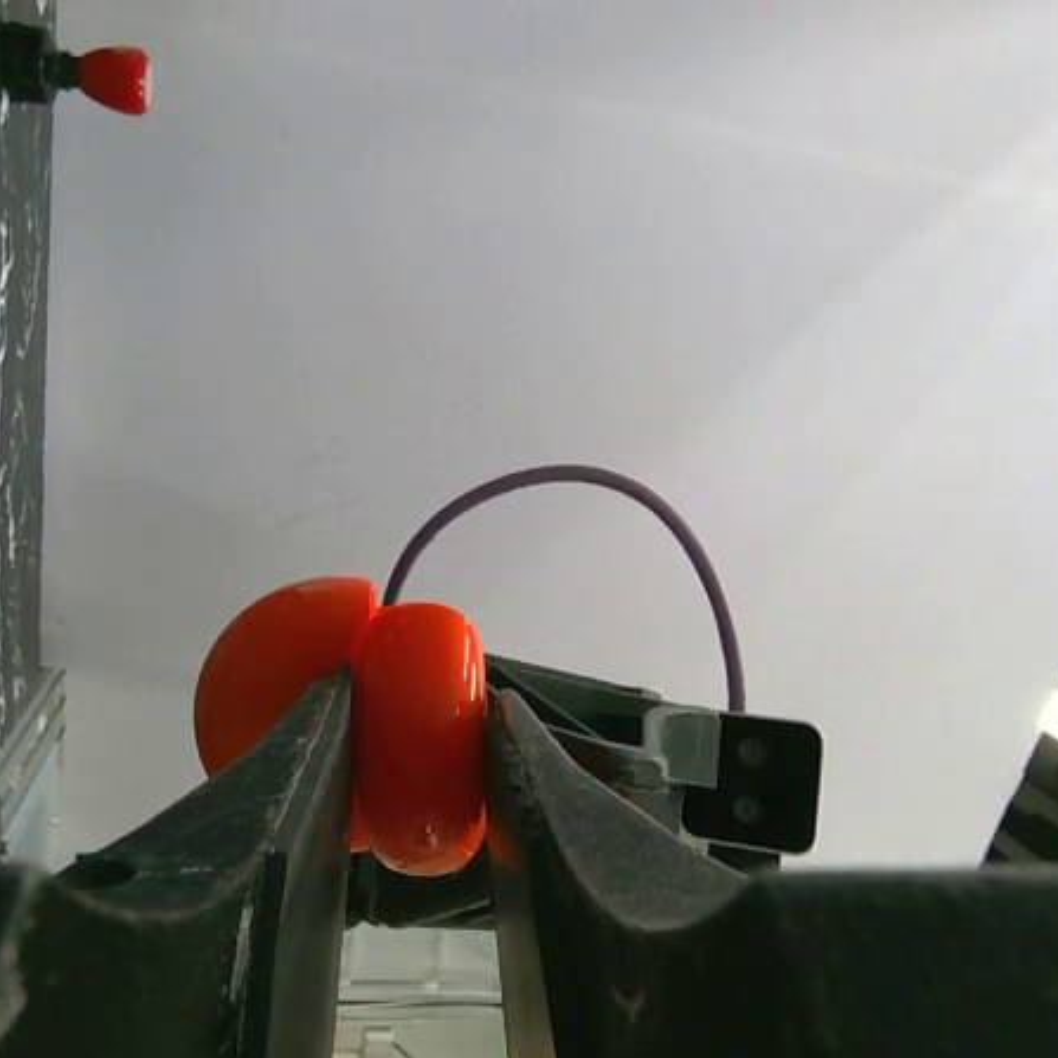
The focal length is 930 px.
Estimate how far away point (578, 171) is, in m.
0.712
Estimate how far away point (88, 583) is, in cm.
75.8
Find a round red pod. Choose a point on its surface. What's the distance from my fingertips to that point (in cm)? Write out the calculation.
Where the fingertips would meet: at (416, 692), depth ≈ 14.9 cm
Round red pod: at (422, 668), depth ≈ 13.7 cm
Ahead = object depth − fingertip depth = 13.7 − 14.9 = -1.2 cm
Right of the fingertips ≈ 0.1 cm
Down from the fingertips ≈ -0.5 cm
Distance = √(ahead² + right² + down²) = √((-1.2)² + 0.1² + (-0.5)²) = 1.3 cm
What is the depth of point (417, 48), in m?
0.679
